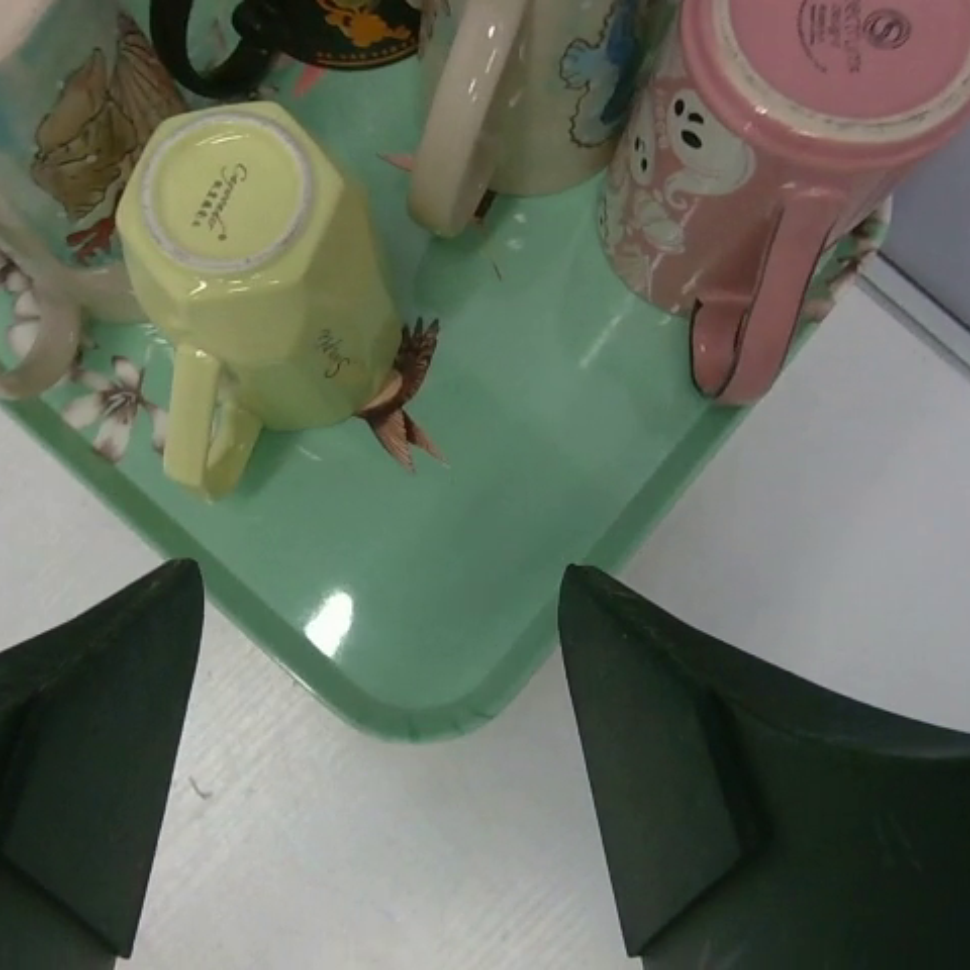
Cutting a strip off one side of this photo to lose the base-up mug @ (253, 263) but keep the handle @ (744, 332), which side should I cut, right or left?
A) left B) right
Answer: A
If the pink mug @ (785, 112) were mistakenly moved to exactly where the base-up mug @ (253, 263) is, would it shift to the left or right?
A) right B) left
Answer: B
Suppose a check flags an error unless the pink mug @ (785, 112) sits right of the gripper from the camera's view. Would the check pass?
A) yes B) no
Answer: A
